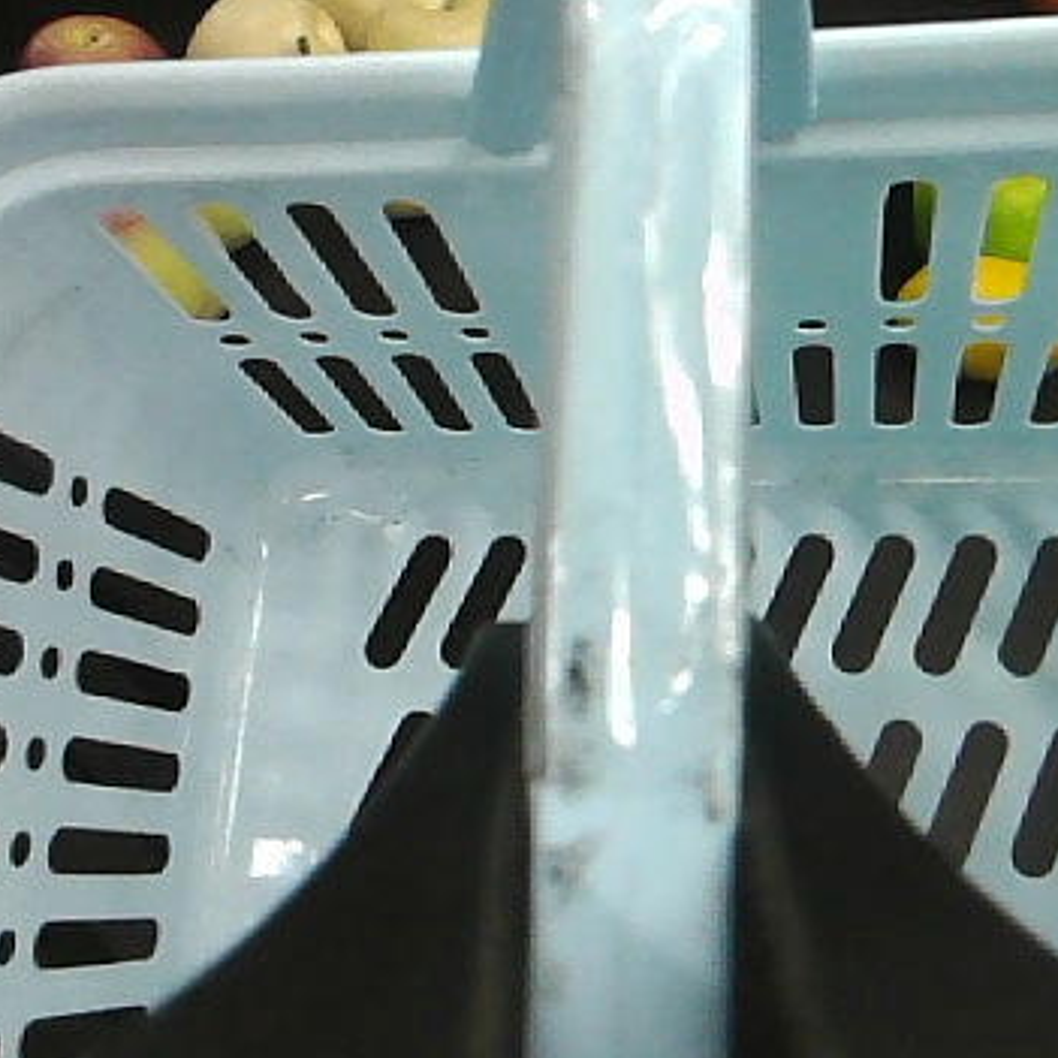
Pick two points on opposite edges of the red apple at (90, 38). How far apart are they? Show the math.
Actual size: about 5.9 cm
Opposite edges: (24, 43), (150, 35)
Apparent size = sqrt((150 - 24)^2 + (43 - 35)^2) = 126 px
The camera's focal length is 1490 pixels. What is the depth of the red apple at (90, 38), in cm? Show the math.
Distance from the camera = focal length * actual size / apparent size = 1490 * 5.9 / 126 = 69.8 cm
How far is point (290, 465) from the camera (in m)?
0.35
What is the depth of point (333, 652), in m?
0.34
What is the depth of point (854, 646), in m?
0.33
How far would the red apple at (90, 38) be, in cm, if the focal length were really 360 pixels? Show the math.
Distance from the camera = focal length * actual size / apparent size = 360 * 5.9 / 126 = 16.9 cm
